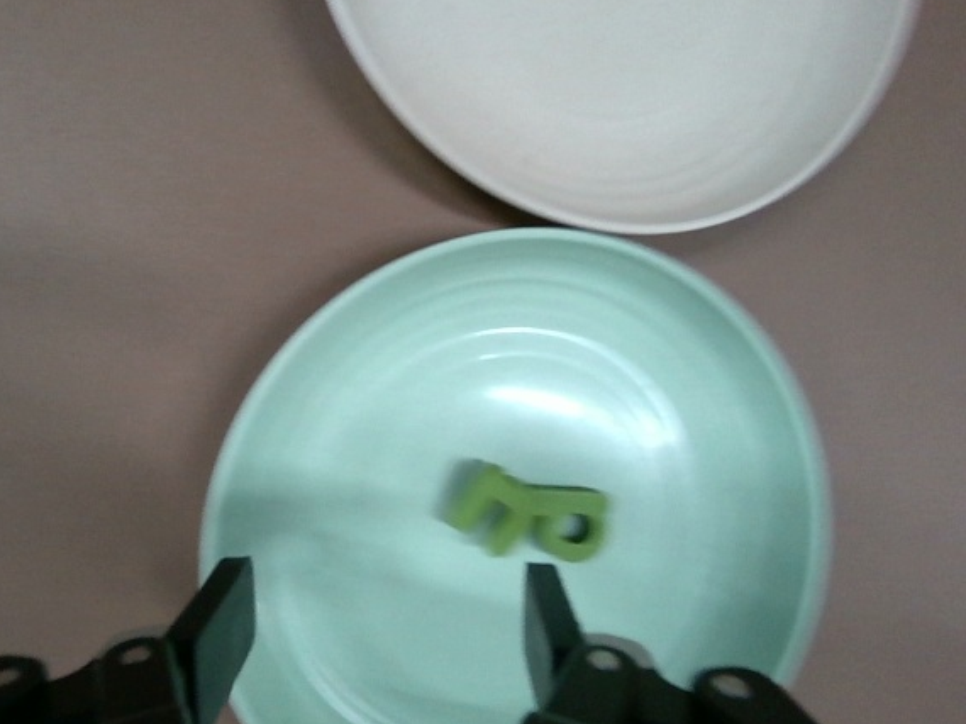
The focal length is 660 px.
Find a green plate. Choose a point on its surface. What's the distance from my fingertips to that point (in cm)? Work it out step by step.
Where the fingertips would meet: at (387, 608), depth ~ 16.4 cm
Green plate: at (392, 438), depth ~ 21.4 cm
Ahead = object depth - fingertip depth = 21.4 - 16.4 = 5.0 cm
Right of the fingertips ~ -0.2 cm
Down from the fingertips ~ -3.7 cm
Total distance = sqrt(ahead**2 + right**2 + down**2) = sqrt(5.0**2 + (-0.2)**2 + (-3.7)**2) = 6.2 cm
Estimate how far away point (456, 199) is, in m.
0.222
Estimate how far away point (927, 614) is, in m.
0.252
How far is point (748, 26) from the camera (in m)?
0.226
